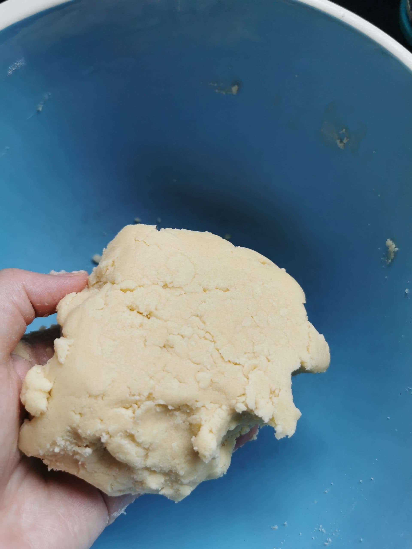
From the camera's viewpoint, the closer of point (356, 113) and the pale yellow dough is the pale yellow dough.
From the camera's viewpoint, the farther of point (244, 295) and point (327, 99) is point (327, 99).
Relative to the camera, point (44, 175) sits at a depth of 31.0 centimeters.
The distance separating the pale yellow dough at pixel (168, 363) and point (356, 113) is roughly 17.2 centimeters.
